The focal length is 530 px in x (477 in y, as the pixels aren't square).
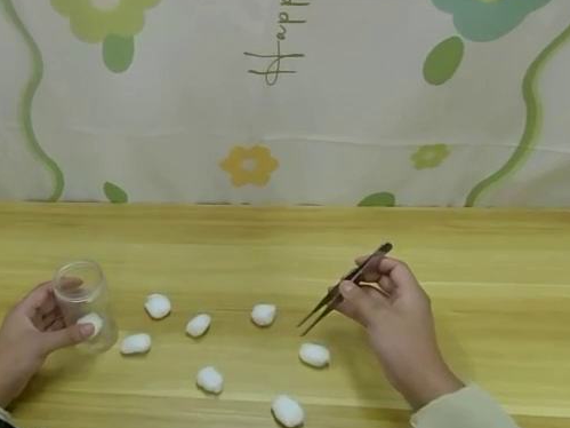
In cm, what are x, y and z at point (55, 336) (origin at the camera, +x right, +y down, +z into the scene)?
(-22.9, 13.9, 51.5)

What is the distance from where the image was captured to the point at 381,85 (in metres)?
0.675

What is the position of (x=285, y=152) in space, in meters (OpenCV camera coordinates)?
(0.000, -0.094, 0.738)

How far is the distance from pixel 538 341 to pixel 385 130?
307mm

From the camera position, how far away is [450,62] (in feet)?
2.156

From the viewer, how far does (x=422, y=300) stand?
545 millimetres

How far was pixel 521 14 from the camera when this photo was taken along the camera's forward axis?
62.6 cm

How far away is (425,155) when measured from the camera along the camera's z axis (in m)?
0.764

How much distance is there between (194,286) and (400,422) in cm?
26.6

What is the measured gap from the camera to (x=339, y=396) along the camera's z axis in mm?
591

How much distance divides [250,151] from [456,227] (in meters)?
0.303

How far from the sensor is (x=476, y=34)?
634mm

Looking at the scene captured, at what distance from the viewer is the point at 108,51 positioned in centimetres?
59.2

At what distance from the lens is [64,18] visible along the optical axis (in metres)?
0.559

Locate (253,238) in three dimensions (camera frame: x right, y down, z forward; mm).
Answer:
(-45, 37, 754)

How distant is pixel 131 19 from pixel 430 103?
383 millimetres
